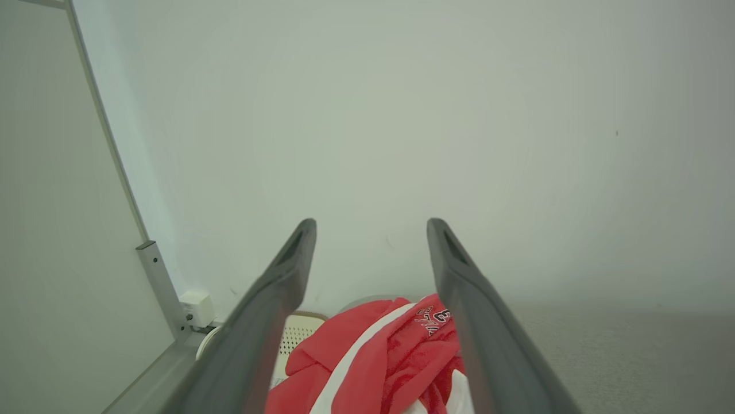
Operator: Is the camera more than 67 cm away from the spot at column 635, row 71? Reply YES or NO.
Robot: NO
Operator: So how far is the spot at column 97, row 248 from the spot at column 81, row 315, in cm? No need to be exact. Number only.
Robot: 14
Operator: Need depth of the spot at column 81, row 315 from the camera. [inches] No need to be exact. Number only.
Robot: 22
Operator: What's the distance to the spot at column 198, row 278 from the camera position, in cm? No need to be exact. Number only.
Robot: 71
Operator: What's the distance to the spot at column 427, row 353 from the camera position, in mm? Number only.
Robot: 237
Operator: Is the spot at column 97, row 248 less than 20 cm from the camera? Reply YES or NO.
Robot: NO
